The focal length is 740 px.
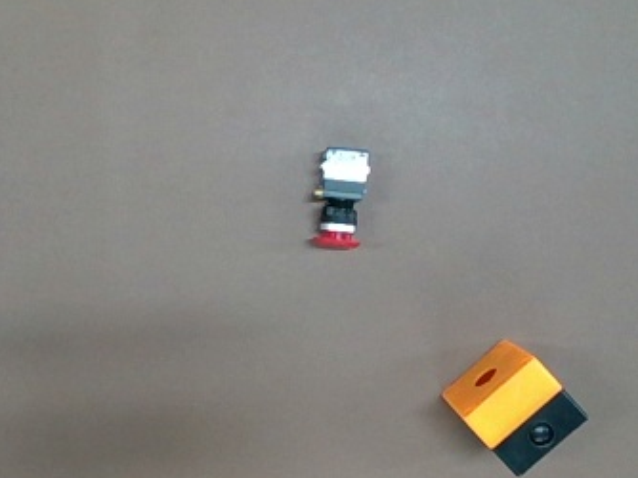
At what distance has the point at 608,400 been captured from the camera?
64.9cm

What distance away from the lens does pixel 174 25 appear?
0.60 m

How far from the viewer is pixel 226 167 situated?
0.61m

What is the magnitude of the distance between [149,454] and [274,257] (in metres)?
0.20

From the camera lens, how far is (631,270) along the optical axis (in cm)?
64.3

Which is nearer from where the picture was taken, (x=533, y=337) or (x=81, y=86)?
(x=81, y=86)

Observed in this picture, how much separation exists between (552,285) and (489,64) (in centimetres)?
18.9

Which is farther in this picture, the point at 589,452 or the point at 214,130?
the point at 589,452

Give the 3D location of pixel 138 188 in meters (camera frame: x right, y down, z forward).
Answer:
(-0.150, -0.042, 0.607)

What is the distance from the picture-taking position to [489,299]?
635 millimetres

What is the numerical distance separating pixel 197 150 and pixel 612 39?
1.125 ft

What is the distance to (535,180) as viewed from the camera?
2.073ft

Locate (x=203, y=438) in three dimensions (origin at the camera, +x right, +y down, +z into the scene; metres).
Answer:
(-0.100, 0.173, 0.624)

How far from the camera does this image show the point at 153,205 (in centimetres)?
60.9

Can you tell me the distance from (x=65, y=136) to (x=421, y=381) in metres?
0.36

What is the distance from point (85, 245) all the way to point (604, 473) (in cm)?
48.9

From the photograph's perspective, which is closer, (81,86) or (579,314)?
(81,86)

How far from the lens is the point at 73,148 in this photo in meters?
0.60

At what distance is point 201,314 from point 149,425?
108 mm

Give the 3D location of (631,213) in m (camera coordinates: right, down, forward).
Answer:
(0.255, -0.020, 0.640)

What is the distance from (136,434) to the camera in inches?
24.39
